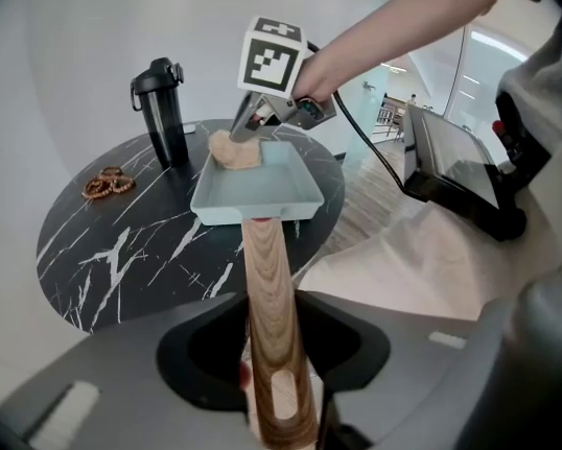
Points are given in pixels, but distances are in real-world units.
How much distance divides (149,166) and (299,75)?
14.49 inches

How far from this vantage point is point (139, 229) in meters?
0.17

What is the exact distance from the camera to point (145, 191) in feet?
0.75

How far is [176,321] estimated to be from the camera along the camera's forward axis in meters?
0.05

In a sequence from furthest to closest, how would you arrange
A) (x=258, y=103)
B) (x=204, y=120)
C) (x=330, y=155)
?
(x=204, y=120)
(x=330, y=155)
(x=258, y=103)

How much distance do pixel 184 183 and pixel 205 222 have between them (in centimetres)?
12.8

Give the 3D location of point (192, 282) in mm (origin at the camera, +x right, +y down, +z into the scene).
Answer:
(-89, 60, 144)

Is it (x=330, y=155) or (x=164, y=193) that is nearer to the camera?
(x=164, y=193)

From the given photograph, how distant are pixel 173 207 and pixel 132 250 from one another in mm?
87

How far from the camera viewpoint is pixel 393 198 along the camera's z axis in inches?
62.28

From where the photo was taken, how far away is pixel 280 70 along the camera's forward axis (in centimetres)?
12.6

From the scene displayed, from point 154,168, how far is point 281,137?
360 millimetres

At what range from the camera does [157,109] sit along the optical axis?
19.5 cm

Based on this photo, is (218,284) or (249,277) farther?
(218,284)

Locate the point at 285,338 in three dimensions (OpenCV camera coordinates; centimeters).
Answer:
(0.4, 6.7, 8.2)

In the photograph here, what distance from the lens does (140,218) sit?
186 millimetres

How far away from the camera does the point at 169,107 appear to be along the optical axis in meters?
0.21

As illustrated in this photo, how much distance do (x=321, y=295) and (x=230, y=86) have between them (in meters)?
1.11

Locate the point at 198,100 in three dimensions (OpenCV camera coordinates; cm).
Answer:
(-45.3, -69.6, 66.4)

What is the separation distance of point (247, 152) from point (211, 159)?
67 mm

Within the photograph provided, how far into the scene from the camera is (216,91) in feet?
2.24

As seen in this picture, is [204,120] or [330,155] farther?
[204,120]

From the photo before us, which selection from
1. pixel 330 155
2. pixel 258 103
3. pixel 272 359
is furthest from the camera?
pixel 330 155
